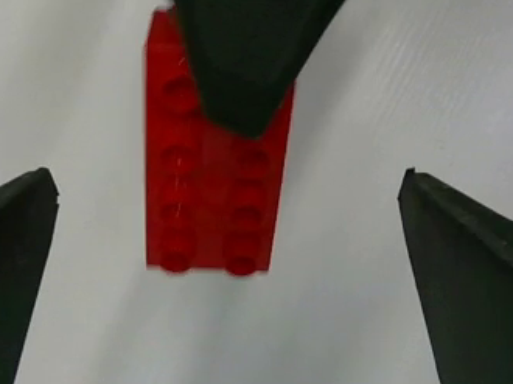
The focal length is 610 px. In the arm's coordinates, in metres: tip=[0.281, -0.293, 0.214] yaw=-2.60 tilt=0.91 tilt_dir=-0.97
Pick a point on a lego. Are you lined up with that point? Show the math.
Lego: pixel (213, 179)
Going straight down, the gripper lands at: (225, 185)
Offset right in the picture ≈ -0.001 m
Offset up in the picture ≈ 0.003 m
Picture right, in the arm's axes = (cos(yaw), sin(yaw)) = (cos(-2.60), sin(-2.60)) = (-0.857, -0.516)
Picture up, in the arm's axes = (-sin(yaw), cos(yaw)) = (0.516, -0.857)
Move = offset right * picture right + offset up * picture up = -0.001 * (-0.857, -0.516) + 0.003 * (0.516, -0.857) = (0.002, -0.002) m
New position = tip + move = (0.281, -0.293) + (0.002, -0.002) = (0.283, -0.295) m
Length of the move = sqrt(0.002^2 + (-0.002)^2) = 0.003 m
Lined up (within 0.02 m)? 0.003 < 0.02, so yes
